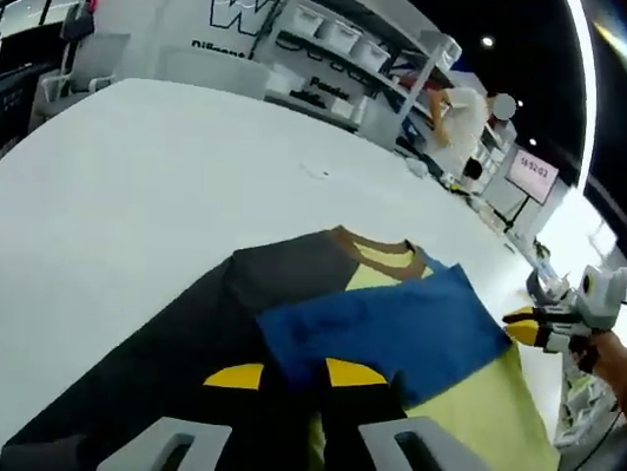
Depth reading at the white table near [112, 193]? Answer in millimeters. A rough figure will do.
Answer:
approx. 162 millimeters
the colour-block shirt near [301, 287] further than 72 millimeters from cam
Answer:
yes
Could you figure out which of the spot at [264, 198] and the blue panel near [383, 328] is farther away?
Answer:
the spot at [264, 198]
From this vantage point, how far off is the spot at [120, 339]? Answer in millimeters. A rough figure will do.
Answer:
approx. 90 millimeters
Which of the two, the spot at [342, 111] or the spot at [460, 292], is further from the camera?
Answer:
the spot at [342, 111]
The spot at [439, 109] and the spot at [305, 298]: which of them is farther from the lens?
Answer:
the spot at [439, 109]
